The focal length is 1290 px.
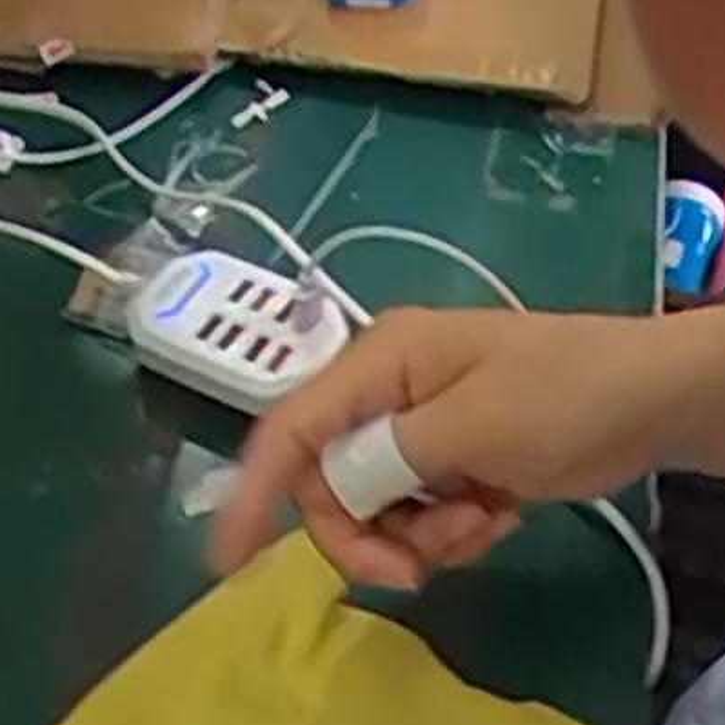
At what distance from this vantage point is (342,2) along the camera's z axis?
586 mm

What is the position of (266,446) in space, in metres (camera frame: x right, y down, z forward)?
(-0.026, 0.023, 0.350)

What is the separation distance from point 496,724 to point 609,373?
0.351 feet

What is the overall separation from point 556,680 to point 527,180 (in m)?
0.218

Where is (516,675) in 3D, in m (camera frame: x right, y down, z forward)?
(0.049, 0.100, 0.407)

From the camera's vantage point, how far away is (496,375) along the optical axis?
339 millimetres

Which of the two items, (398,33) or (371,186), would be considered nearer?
(371,186)

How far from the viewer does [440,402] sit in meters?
0.344

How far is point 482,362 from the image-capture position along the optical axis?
1.115ft

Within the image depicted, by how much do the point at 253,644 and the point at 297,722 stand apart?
0.093 feet

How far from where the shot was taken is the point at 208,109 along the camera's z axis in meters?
0.557

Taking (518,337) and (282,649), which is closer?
(518,337)

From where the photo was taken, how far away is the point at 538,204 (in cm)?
53.0

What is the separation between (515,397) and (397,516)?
5.0cm

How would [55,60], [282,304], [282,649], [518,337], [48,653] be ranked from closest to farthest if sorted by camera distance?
[518,337]
[282,649]
[282,304]
[48,653]
[55,60]

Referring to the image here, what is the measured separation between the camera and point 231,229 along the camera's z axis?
1.668ft

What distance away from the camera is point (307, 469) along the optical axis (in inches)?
13.81

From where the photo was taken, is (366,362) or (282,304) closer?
(366,362)

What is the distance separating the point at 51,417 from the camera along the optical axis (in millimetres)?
469

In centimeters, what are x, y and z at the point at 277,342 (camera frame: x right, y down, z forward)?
(-2.9, -0.7, 44.0)

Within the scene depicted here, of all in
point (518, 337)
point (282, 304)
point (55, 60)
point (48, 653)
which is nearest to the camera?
point (518, 337)

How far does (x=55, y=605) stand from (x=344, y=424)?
0.192 meters
